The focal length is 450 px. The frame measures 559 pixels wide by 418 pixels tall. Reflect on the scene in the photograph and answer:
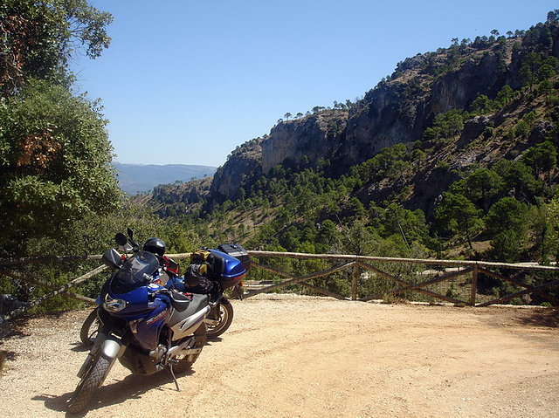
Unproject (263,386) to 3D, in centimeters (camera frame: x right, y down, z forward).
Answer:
(-17, 188, 471)

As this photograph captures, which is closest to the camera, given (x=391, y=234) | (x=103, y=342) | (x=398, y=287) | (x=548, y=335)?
(x=103, y=342)

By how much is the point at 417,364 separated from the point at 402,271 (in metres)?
7.14

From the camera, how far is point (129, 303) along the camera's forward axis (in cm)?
392

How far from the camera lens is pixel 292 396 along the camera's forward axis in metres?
4.47

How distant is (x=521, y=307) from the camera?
8984 mm

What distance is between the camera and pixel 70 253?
13500mm

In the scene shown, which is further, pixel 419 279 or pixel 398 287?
pixel 419 279

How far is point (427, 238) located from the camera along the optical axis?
52906 millimetres

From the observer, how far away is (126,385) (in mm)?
4539

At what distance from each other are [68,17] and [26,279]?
412cm

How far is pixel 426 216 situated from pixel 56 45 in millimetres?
67659

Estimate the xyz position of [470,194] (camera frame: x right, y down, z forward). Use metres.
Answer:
(24.96, -1.94, 58.28)

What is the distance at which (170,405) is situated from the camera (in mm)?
4145

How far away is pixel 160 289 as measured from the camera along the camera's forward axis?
423 cm

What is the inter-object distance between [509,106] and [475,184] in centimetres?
2889

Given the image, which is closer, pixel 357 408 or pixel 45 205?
pixel 357 408

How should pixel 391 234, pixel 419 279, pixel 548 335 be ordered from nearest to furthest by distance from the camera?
pixel 548 335
pixel 419 279
pixel 391 234

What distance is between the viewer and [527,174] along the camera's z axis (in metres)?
53.5

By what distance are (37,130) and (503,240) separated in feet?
132

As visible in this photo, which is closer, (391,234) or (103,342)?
(103,342)

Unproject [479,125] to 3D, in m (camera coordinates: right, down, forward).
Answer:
(34.53, -14.44, 76.75)

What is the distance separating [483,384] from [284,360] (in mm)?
2263
